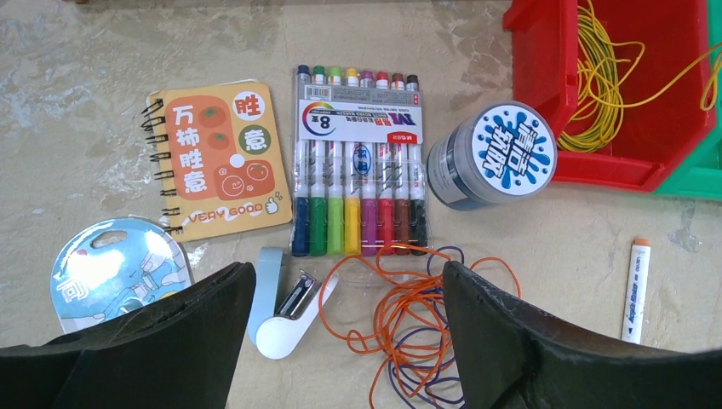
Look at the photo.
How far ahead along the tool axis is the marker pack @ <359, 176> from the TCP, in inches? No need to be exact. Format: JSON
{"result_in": 5}
